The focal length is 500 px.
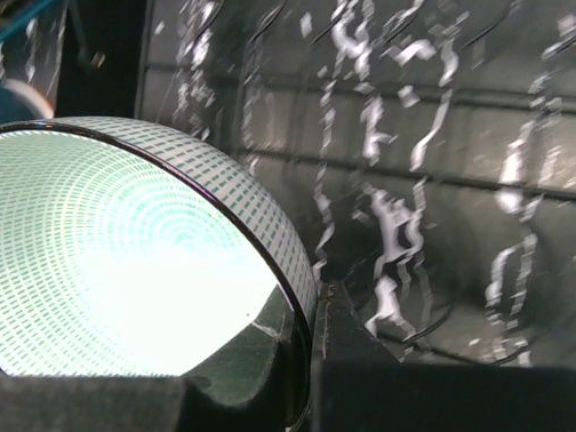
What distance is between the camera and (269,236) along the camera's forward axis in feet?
0.365

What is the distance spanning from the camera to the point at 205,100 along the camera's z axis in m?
0.296

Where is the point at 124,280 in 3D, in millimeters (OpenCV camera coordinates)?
(-54, 22, 171)

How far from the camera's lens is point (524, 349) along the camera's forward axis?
0.683ft

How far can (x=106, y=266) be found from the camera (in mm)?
170

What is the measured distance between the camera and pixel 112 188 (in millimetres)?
151

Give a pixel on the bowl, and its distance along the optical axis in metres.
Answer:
[103, 250], 0.168 metres

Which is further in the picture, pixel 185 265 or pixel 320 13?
pixel 320 13

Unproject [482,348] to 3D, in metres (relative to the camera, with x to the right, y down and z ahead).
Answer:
(0.089, 0.061, 0.218)

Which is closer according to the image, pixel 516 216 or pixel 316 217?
pixel 516 216

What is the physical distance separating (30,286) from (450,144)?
176mm

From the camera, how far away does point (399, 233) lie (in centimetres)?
23.7

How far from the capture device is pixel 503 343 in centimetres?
21.3

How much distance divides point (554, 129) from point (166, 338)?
0.176 meters

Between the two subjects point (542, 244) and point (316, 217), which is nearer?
point (542, 244)

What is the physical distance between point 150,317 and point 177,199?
0.047m

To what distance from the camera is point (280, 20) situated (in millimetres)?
270

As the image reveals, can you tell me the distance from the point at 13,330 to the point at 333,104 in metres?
0.171
